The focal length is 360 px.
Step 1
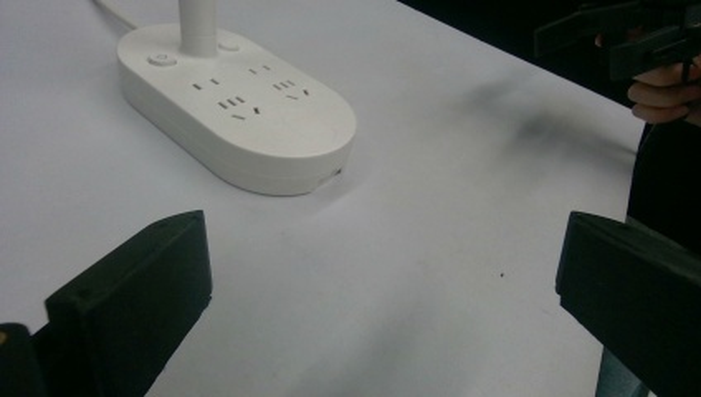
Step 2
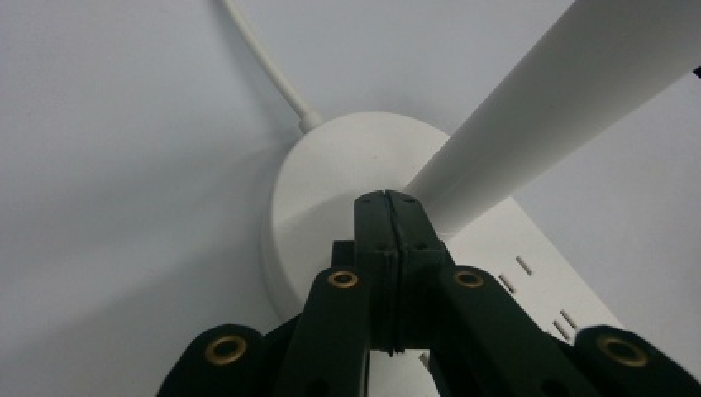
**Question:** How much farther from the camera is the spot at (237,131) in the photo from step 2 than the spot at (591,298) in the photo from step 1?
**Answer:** 7.9 centimeters

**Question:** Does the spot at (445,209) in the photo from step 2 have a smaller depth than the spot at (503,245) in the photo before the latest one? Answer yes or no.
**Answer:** Yes

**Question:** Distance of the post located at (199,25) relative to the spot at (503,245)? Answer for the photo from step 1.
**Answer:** ~23.8 centimeters

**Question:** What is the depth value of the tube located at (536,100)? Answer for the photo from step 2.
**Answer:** ~6.9 centimeters

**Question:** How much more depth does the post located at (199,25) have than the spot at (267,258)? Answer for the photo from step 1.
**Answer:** ~4.7 centimeters

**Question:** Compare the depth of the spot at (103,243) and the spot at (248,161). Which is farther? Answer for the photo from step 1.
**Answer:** The spot at (248,161)

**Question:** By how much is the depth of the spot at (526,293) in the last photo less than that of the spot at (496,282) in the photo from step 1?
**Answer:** 7.5 centimeters

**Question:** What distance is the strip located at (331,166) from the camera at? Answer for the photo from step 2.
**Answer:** ~12.6 centimeters

